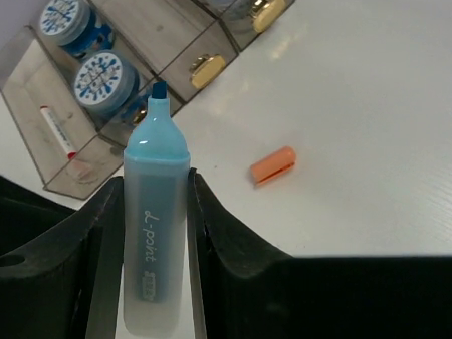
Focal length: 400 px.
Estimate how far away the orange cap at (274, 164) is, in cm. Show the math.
True span ≈ 4.4 cm
Edge pixels: (251, 177), (295, 154)
Span in pixels = √((295 - 251)² + (177 - 154)²) = 50 px
Distance from the camera = focal length × true span / span in pixels = 400 × 4.4 / 50 = 35.2 cm
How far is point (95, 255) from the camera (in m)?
0.085
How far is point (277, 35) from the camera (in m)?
0.406
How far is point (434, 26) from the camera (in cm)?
33.7
